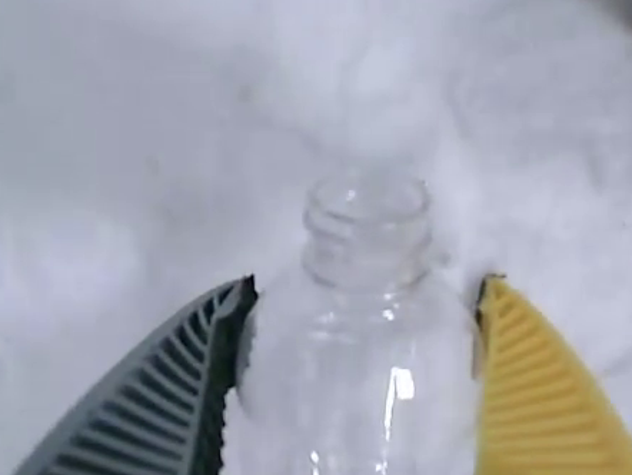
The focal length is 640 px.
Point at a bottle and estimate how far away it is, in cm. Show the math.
Position in the image: (358, 389)
Edge pixels: (240, 356), (478, 356)
Size in pixels = 478 - 240 = 238 px
Physical size ≈ 4.3 cm
Depth = focal length * physical size / size in pixels = 640 * 4.3 / 238 = 11.6 cm
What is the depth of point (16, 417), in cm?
15.5
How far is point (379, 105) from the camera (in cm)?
13.5
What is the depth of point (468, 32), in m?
0.131
